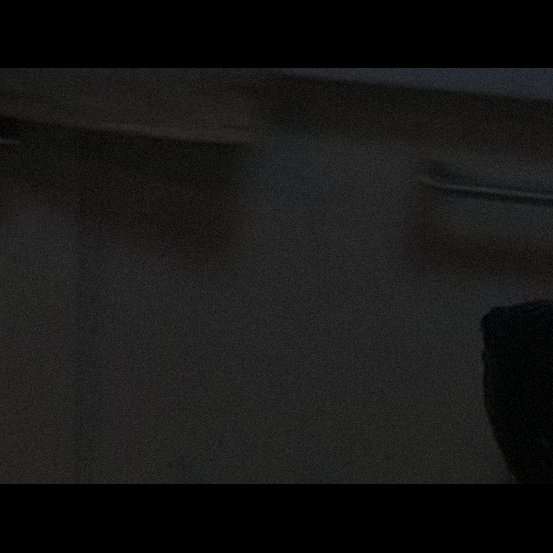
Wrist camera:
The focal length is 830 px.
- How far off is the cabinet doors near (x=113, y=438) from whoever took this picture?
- 0.577 m.
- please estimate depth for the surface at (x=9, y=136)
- 0.441 m.
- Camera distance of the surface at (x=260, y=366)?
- 0.541 m.
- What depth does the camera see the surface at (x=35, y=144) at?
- 0.462 m.
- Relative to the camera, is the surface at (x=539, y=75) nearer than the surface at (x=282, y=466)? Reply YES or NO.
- YES.
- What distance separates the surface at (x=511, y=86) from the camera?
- 0.434 m.
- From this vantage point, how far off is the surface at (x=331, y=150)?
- 0.464 m.
